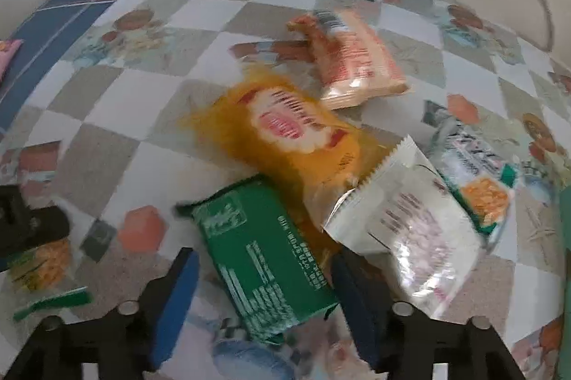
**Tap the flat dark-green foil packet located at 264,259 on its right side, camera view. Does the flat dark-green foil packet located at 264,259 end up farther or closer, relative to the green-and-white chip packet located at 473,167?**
farther

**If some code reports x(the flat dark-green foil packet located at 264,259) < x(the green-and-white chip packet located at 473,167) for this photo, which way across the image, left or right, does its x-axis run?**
right

